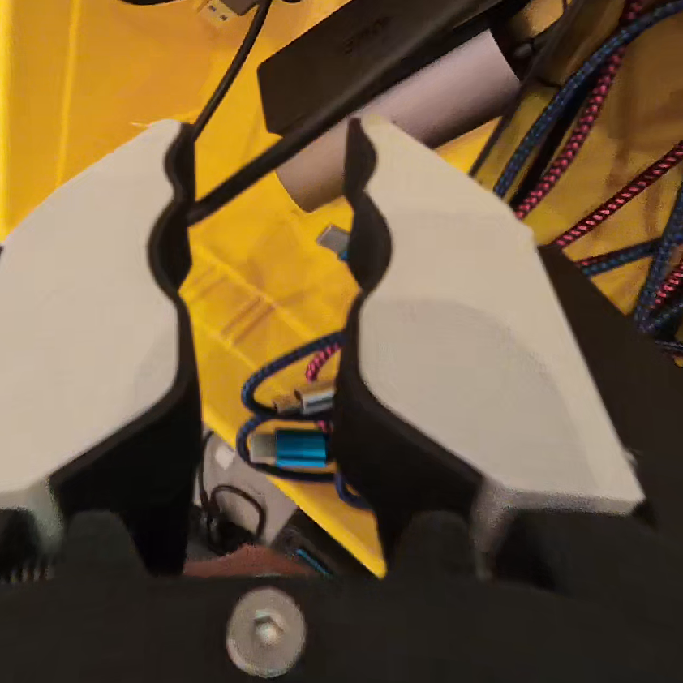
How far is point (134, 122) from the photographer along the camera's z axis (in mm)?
255

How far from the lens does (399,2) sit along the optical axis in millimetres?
198

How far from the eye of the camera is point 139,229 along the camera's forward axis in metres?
0.091

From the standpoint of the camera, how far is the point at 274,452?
0.668 ft

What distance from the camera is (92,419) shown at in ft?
0.231

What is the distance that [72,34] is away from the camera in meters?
0.199

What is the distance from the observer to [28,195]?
23.8cm
